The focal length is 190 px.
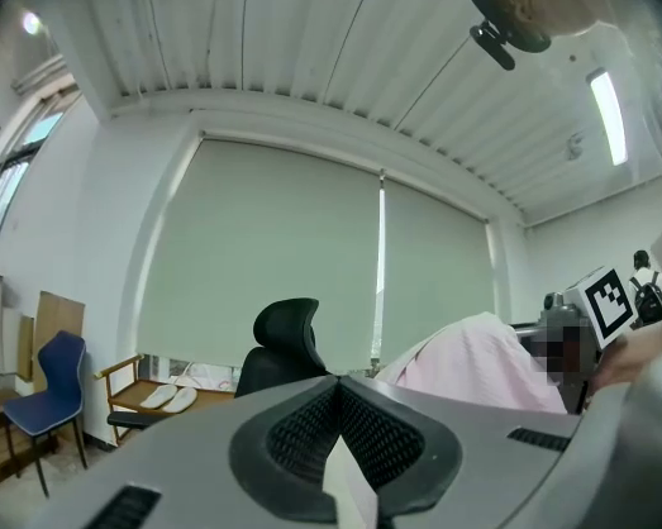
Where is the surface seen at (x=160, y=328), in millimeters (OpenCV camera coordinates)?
(-1163, 407, 1001)

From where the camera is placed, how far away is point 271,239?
1395 millimetres

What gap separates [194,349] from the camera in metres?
1.041

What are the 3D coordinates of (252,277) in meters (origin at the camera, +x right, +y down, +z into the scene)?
(-0.550, 0.088, 1.285)

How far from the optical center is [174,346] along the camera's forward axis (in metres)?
1.002

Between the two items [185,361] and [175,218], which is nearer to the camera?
[185,361]

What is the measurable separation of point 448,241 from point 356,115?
1614mm

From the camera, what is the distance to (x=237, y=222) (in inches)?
53.32

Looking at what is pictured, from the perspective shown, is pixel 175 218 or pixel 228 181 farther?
pixel 228 181

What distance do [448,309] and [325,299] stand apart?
4.156 ft

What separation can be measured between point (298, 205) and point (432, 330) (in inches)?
64.15

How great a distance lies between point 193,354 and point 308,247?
1.122 m

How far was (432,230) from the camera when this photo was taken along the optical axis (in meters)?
1.883

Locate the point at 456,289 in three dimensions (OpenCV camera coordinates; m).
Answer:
(1.327, 0.243, 1.787)

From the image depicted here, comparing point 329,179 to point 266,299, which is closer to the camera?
point 266,299

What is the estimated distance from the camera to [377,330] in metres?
1.436

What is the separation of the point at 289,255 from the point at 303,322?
3.377ft

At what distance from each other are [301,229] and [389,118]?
1400 millimetres

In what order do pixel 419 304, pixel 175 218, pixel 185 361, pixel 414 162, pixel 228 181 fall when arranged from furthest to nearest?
pixel 414 162 > pixel 419 304 > pixel 228 181 > pixel 175 218 > pixel 185 361

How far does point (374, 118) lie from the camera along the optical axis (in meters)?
1.616

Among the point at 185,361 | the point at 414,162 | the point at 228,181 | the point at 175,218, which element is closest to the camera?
the point at 185,361

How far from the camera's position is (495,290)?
1994 millimetres

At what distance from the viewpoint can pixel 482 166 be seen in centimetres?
186.2
